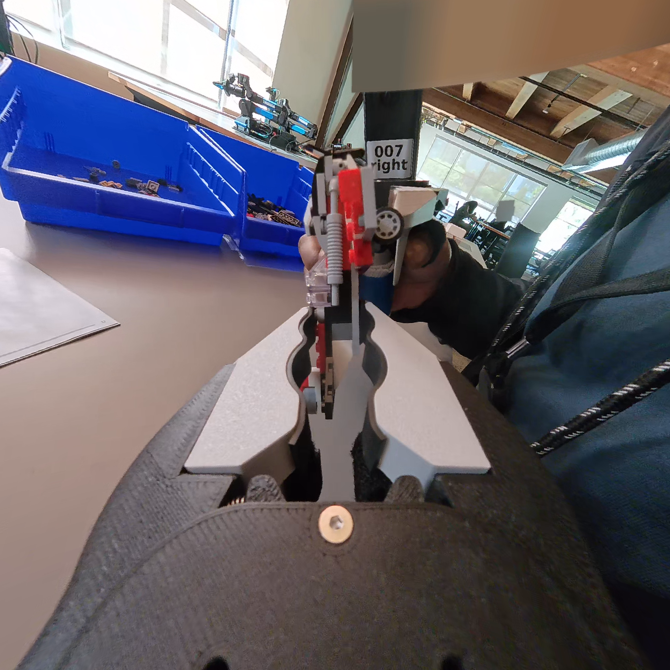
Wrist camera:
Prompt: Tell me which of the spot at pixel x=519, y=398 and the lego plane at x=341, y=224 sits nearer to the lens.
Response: It's the lego plane at x=341, y=224.

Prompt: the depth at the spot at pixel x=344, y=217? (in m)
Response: Estimated at 0.119 meters.

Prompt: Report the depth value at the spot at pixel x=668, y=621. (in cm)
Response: Somewhere near 9.4 centimeters.

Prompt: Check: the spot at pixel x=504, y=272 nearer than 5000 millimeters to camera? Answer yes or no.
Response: yes

